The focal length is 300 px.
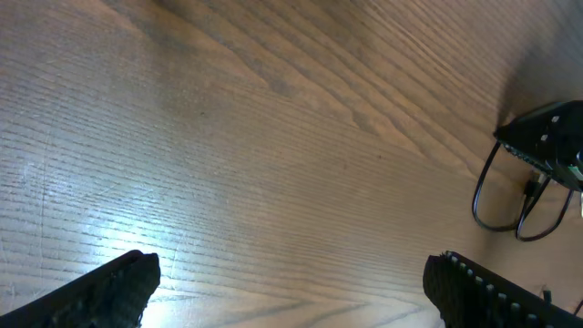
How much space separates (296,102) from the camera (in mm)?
232

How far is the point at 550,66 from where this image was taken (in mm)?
349

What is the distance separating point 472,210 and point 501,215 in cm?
6.7

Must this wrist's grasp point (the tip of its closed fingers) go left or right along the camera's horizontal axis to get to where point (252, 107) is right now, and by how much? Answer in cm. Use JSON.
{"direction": "left", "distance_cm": 2.9}

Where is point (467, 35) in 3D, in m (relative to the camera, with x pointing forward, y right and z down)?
(0.283, 0.168, -0.125)

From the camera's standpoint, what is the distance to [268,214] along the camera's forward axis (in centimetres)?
25.2

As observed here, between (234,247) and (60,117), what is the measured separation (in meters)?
0.151

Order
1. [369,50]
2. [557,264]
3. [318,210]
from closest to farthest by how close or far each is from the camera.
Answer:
[369,50] → [318,210] → [557,264]

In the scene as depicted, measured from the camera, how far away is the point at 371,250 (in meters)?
0.317

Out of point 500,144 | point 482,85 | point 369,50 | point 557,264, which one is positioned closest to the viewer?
point 369,50

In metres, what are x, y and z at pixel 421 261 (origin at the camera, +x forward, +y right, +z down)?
(0.359, 0.156, 0.118)

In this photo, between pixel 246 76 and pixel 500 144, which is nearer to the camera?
pixel 246 76

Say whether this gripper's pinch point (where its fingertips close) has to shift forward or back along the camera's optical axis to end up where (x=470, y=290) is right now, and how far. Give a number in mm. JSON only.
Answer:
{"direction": "back", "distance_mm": 17}

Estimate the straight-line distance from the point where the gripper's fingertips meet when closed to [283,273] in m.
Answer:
0.196

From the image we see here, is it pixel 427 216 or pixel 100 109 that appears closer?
pixel 100 109

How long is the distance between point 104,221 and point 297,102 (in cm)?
16.2

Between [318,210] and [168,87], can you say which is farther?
[318,210]

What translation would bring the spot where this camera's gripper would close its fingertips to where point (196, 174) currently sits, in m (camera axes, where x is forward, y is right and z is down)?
(0.122, -0.070, -0.026)

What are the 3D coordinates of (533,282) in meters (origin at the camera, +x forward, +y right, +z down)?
(0.508, 0.416, 0.205)

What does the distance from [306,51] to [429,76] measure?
0.131 meters

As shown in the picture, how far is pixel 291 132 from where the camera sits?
0.781 ft

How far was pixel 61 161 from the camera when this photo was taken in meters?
0.181

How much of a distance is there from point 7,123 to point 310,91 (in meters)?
0.190

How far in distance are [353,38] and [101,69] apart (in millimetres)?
179

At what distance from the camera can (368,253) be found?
0.317 meters

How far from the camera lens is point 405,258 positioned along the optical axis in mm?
345

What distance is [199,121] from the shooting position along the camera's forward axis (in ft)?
0.679
